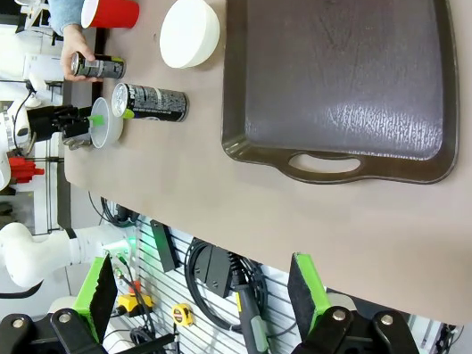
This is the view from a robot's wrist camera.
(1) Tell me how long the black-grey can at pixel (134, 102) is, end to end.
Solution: 12.1 cm
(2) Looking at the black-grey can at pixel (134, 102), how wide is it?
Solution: 4.8 cm
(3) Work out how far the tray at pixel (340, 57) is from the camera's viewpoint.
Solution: 30.6 cm
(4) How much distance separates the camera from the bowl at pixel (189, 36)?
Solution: 42.9 cm
